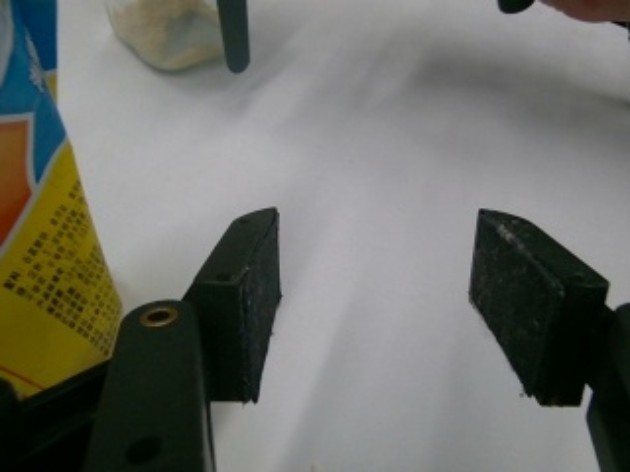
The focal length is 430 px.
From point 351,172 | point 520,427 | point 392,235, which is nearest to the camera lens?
point 520,427

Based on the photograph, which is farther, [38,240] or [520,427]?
[520,427]

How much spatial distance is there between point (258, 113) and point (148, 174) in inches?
3.06

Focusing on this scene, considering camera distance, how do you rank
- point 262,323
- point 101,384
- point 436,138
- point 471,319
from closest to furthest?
point 101,384 < point 262,323 < point 471,319 < point 436,138

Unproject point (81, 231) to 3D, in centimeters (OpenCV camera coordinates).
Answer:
(-6.1, -0.1, 11.5)

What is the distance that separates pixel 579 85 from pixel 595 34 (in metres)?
0.09

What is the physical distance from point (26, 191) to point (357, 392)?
0.465ft

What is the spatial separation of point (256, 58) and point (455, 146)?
0.486 ft

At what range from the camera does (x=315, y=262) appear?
0.706 feet

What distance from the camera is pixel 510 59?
33.2cm

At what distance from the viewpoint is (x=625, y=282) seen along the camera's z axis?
0.23 meters

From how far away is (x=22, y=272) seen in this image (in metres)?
0.10

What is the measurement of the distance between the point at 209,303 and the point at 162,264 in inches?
5.49

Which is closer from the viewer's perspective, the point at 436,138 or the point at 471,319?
the point at 471,319

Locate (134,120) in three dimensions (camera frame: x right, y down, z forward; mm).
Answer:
(-104, -67, 251)

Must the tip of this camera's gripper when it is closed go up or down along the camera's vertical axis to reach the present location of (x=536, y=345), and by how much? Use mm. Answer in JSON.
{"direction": "down", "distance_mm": 18}

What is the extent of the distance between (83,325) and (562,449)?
0.637ft

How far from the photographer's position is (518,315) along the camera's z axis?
83 millimetres

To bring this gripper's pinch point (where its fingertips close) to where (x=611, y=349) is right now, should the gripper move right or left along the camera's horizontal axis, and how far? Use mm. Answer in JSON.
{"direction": "right", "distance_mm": 34}

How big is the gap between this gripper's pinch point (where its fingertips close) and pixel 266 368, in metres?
0.10

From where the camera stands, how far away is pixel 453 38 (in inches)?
13.29

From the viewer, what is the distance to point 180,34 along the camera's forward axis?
282mm

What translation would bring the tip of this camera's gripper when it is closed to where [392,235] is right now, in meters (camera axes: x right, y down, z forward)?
(0.027, -0.003, 0.119)

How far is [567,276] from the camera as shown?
0.238ft

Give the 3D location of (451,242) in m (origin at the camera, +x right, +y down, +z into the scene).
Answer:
(0.076, 0.004, 0.233)

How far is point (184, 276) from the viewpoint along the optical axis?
0.20 m

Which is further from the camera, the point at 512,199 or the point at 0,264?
the point at 512,199
